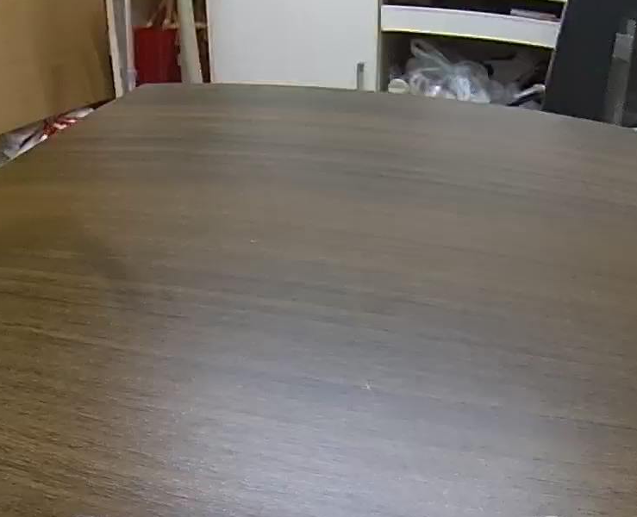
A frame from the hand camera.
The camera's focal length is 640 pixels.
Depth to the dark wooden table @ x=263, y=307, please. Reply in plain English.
The camera's distance to the dark wooden table @ x=263, y=307 comes out to 0.232m.
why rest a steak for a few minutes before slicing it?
Resting lets the juices settle back into the meat, so less runs out when you cut it.
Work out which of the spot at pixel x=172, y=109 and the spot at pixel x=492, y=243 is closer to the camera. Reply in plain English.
In this photo, of the spot at pixel x=172, y=109 and the spot at pixel x=492, y=243, the one closer to the camera is the spot at pixel x=492, y=243.
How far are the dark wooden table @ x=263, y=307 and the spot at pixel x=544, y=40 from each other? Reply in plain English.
The distance separating the dark wooden table @ x=263, y=307 and the spot at pixel x=544, y=40 is roughly 1.283m.
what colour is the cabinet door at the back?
The cabinet door is white.
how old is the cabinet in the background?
can't tell from the photo
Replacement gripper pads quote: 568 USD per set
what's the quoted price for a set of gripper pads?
568 USD
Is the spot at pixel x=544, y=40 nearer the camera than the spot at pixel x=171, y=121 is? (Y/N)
N.
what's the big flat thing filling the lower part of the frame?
a wood-grain tabletop
